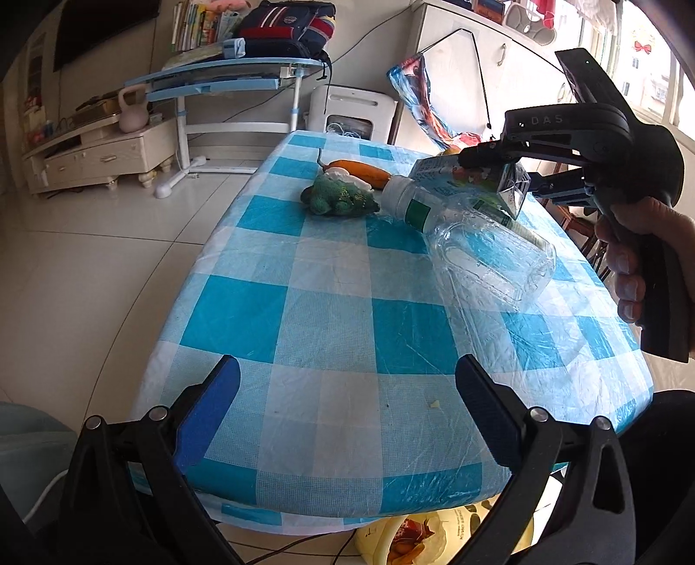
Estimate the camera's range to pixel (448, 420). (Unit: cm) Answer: ~12.2 cm.
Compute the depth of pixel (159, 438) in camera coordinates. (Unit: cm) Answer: ~5.3 cm.
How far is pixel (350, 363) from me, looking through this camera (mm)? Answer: ~140 mm.
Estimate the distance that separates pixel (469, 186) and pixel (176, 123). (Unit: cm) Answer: ~148.2 cm.
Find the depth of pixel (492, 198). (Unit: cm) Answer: ~16.5 cm.
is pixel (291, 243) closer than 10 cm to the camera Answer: No.
